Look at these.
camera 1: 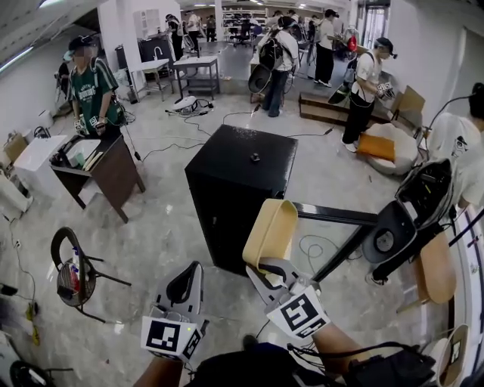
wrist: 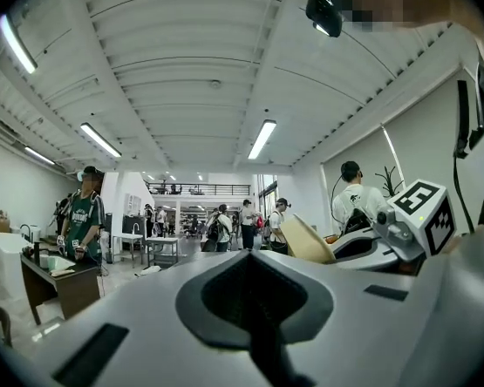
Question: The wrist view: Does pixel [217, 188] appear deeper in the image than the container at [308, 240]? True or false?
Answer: true

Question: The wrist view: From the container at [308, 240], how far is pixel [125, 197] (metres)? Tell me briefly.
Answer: Straight line: 4.8 metres.

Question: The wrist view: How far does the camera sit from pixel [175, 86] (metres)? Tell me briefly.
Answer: About 1.3 metres from the camera.

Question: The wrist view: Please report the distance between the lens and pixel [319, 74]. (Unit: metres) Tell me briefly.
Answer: About 1.1 metres from the camera.

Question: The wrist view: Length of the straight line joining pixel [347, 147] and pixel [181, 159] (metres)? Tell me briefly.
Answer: 4.0 metres

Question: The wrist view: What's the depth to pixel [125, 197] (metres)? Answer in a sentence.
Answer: It's about 3.3 metres away.

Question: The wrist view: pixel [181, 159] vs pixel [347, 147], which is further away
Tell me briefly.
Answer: Looks like pixel [181, 159].

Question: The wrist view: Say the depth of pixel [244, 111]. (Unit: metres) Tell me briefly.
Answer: Depth: 1.8 metres.

